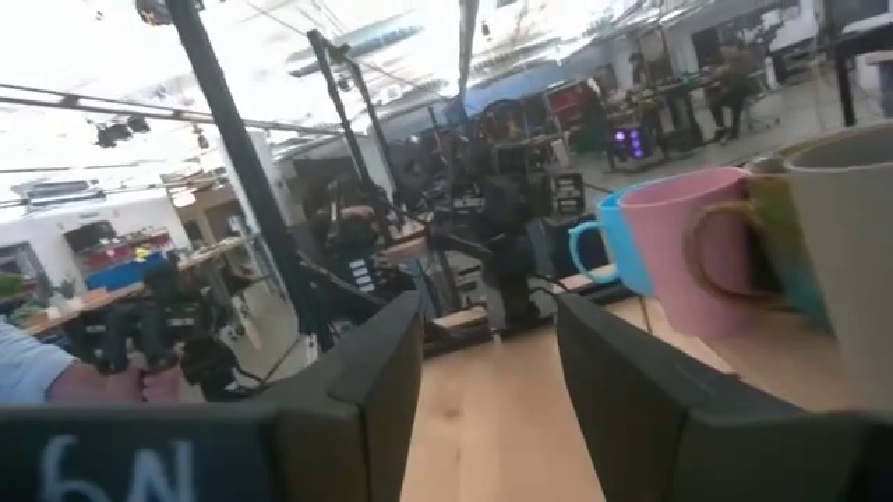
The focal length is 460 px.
How far ahead along the tool axis is the light blue mug @ <631, 271> from the TCP? No need to be exact.

282 mm.

How far laterally do the gripper fingers have to travel to be aligned with the light blue mug @ <631, 271>? No need to be exact.

156 mm to the right.

